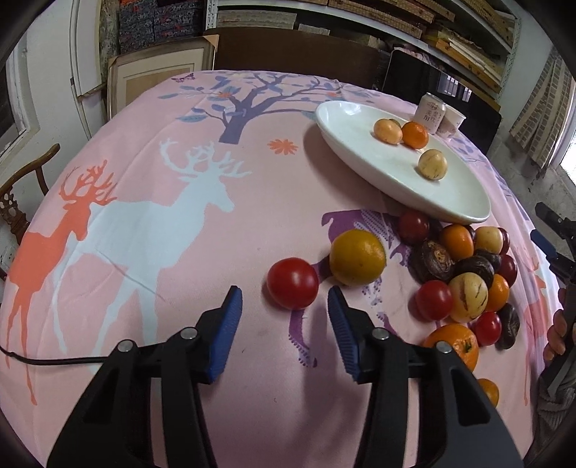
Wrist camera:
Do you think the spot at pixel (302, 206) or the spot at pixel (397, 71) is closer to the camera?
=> the spot at pixel (302, 206)
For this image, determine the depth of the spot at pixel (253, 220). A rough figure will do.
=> 167 millimetres
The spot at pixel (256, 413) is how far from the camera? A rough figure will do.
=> 90 millimetres
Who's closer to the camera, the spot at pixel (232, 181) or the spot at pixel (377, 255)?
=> the spot at pixel (377, 255)
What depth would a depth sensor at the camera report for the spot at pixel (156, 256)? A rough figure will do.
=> 132 millimetres
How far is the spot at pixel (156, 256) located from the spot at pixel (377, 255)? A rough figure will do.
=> 144 millimetres
